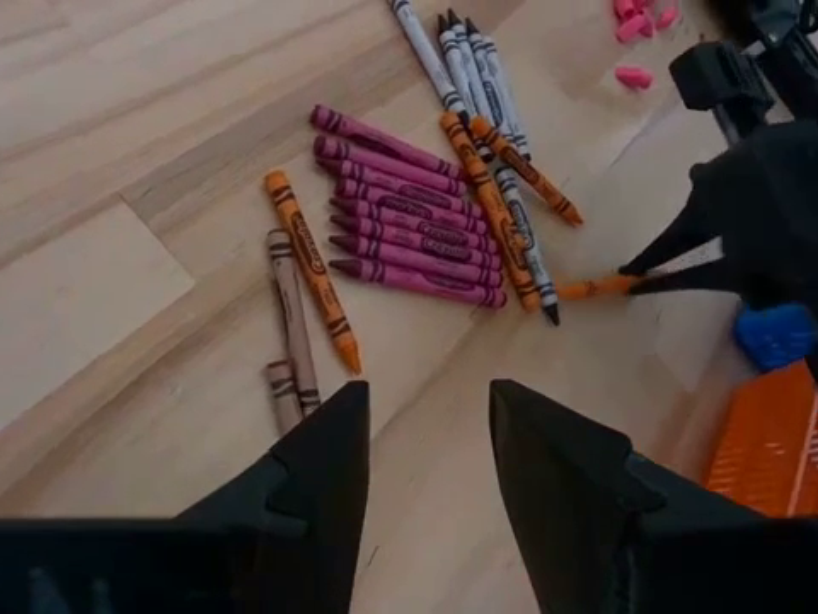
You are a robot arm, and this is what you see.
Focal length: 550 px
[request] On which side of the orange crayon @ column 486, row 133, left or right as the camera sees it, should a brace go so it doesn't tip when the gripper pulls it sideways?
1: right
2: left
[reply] 2
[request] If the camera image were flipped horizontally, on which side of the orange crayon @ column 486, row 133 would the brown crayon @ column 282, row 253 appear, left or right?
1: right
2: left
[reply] 1
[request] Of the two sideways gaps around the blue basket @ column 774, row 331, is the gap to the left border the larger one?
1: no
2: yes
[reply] 2
